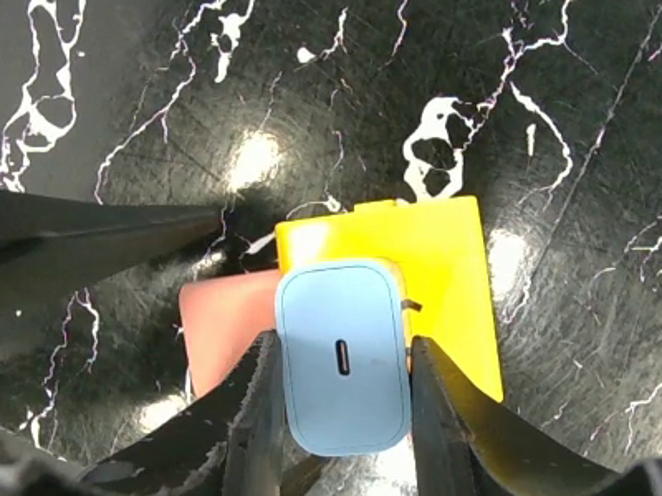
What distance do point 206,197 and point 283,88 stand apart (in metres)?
0.053

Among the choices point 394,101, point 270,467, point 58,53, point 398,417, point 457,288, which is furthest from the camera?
point 58,53

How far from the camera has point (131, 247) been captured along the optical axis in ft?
0.661

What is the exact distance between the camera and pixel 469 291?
0.177 m

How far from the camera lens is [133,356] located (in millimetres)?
271

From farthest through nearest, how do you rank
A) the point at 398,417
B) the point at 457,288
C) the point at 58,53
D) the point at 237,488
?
the point at 58,53 > the point at 457,288 > the point at 398,417 > the point at 237,488

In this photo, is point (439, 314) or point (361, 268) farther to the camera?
point (439, 314)

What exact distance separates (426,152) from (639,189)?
79 millimetres

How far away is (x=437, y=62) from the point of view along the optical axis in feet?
0.791

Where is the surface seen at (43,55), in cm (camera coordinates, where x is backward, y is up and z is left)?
(-26.9, 7.8, 11.6)

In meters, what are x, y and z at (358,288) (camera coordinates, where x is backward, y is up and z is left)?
(-0.139, -0.009, -0.006)

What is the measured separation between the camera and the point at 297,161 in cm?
25.3

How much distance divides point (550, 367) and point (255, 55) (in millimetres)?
164

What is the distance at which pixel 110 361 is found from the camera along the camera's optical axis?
27.3cm

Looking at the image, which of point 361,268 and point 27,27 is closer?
point 361,268

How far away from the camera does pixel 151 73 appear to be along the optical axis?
0.261 metres

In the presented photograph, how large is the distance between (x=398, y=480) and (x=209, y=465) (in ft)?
0.634

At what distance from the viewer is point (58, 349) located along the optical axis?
27.7 centimetres

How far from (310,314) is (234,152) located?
0.132 meters

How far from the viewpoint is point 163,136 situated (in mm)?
262

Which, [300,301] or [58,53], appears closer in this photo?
[300,301]

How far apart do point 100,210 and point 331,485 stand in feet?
0.476

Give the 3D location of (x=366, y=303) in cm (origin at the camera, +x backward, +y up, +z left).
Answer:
(-13.9, -1.2, -0.8)
